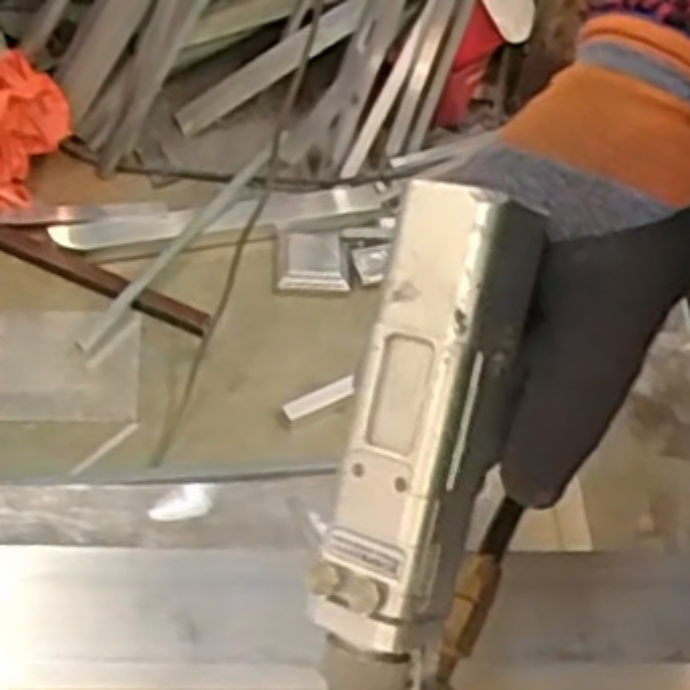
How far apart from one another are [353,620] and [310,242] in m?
1.323

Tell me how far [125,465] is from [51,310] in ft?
0.911

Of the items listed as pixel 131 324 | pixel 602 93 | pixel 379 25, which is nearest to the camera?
pixel 602 93

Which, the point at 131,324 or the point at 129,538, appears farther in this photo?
the point at 131,324

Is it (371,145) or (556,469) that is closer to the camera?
(556,469)

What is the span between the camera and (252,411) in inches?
58.78

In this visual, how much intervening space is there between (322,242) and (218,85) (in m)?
0.308

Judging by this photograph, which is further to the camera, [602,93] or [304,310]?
[304,310]

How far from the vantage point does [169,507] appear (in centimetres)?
59.4

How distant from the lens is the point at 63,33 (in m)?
1.903

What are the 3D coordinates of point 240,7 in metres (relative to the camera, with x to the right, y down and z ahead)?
(-0.155, -0.500, 1.742)

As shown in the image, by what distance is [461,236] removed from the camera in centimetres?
33.1

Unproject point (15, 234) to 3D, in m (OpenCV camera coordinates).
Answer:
(-0.455, -0.153, 1.595)

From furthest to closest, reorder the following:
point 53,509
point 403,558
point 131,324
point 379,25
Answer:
point 379,25
point 131,324
point 53,509
point 403,558

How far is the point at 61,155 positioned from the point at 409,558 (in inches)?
57.23

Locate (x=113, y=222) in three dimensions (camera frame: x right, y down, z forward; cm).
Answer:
(-32.3, -17.1, 162.5)

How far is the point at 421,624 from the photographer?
1.113 ft

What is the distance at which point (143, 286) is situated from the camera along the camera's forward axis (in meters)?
1.581

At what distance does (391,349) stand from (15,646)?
22.3cm

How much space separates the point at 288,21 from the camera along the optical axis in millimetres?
1752

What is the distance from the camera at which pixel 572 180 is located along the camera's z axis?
0.366 meters

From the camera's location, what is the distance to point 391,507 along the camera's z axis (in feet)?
1.099

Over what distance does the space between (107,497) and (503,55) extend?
1.300 metres
